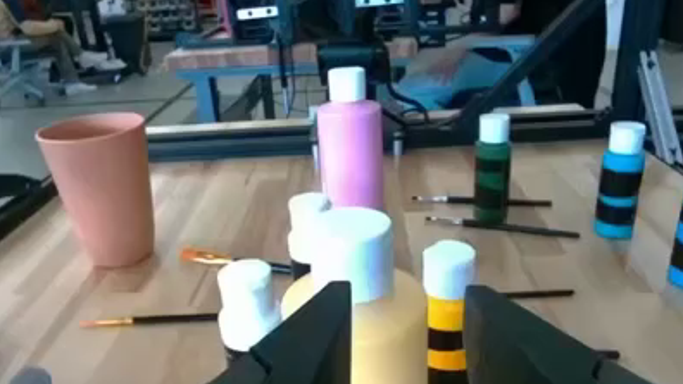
Estimate depth: pixel x=252, y=262. A rough figure will do. Use a full sentence.
=> The depth of pixel x=252, y=262 is 287 mm.
Estimate the distance that separates pixel x=580, y=291 and the striped yellow-and-black small bottle at x=447, y=329. A rough figure will do. Use a full sentence.
=> The actual distance between pixel x=580, y=291 and the striped yellow-and-black small bottle at x=447, y=329 is close to 181 mm.
Can you tell how far pixel x=297, y=131 is from the camera? A rough figure will do. Use a full sentence.
=> The distance from the camera to pixel x=297, y=131 is 807 mm.
